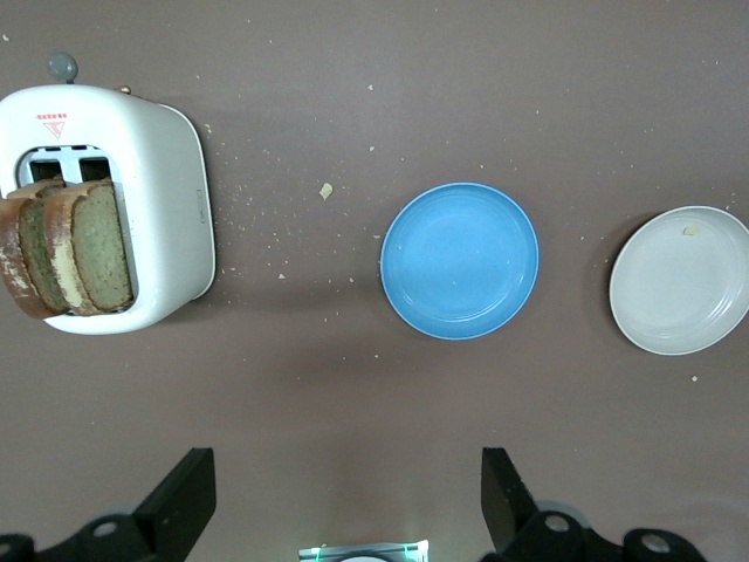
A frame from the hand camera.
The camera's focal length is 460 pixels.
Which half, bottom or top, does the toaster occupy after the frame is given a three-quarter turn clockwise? bottom
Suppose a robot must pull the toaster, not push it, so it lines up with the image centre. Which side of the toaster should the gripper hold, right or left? right
